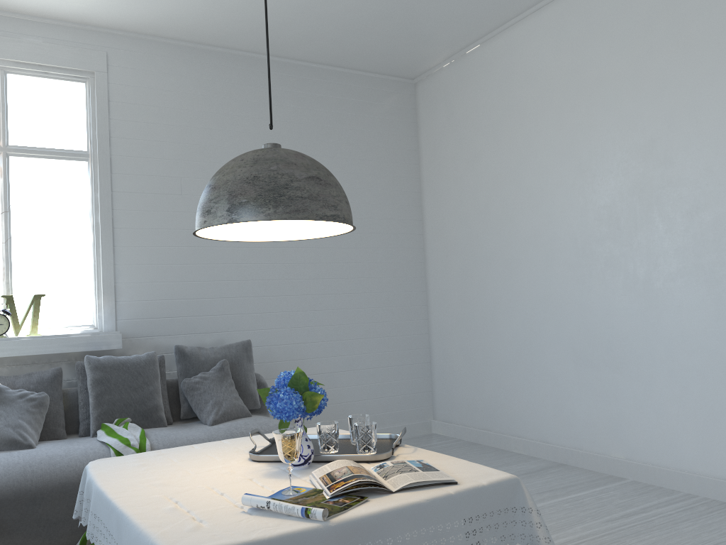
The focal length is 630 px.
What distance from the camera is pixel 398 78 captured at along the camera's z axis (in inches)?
256

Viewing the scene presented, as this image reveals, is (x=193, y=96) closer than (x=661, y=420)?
No

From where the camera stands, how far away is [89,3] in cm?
470

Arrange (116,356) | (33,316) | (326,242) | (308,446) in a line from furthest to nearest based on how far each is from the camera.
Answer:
(326,242) > (116,356) > (33,316) > (308,446)

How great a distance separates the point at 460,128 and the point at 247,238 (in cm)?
391

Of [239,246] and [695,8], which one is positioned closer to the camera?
[695,8]

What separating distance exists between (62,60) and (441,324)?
4.07m

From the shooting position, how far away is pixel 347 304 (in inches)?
239

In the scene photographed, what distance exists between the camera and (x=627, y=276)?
4.44m

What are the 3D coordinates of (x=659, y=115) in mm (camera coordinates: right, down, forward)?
(1980, -1124, 4195)

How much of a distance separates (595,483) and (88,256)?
4186 mm

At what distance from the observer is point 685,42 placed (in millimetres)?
4027

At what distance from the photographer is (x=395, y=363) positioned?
20.7ft

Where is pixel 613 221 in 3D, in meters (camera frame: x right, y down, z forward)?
(1.81, -0.45, 4.53)

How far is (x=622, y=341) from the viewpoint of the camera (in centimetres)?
449

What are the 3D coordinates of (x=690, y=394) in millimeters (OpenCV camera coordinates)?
(2110, 715, 4053)

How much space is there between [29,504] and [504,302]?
3.86 m

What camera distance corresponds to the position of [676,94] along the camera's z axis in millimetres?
4091

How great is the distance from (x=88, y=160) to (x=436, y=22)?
3.08m

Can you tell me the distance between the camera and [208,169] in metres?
5.48

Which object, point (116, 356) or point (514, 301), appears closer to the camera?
point (116, 356)

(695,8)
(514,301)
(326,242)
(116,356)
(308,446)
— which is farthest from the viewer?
(326,242)

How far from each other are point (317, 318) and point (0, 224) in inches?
106
